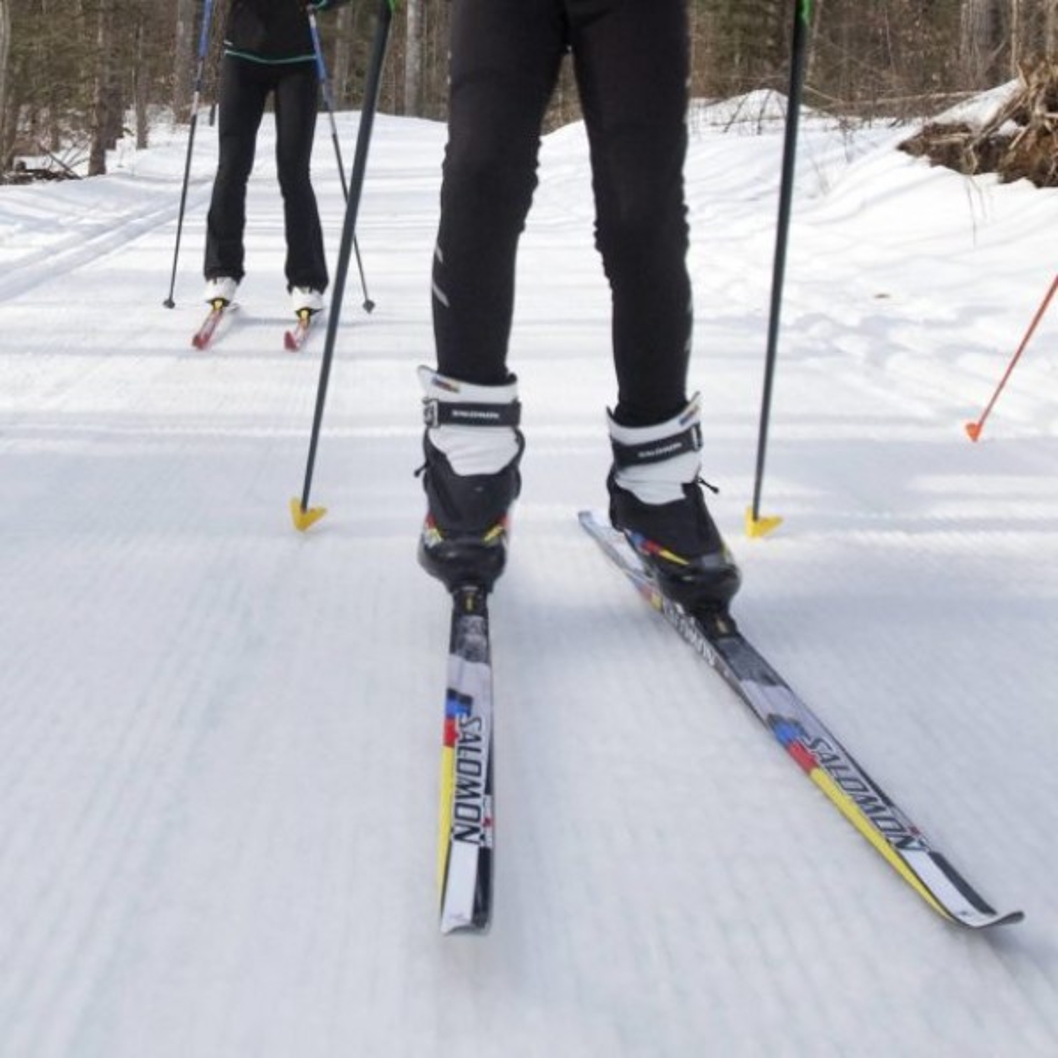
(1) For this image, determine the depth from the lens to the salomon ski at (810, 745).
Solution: Approximately 241.6 cm.
